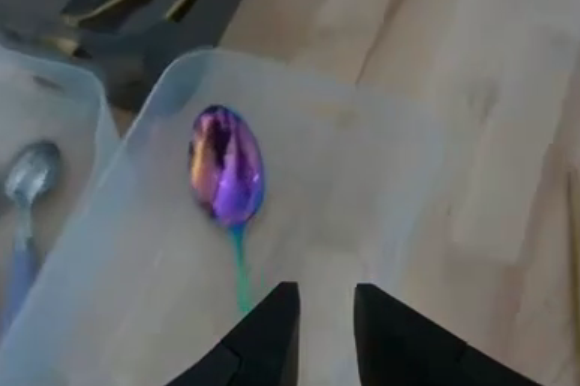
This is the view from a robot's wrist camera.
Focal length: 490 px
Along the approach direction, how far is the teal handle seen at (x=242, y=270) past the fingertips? 158 millimetres.
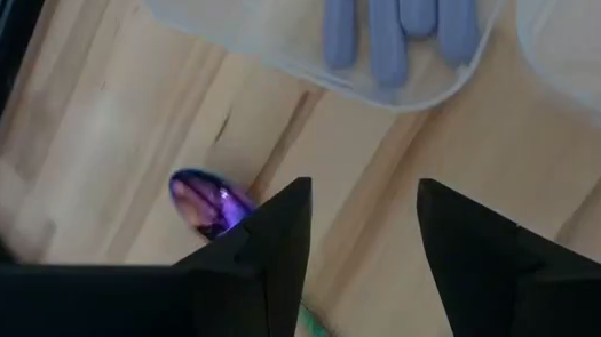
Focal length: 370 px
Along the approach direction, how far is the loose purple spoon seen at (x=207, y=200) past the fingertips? 93 millimetres.
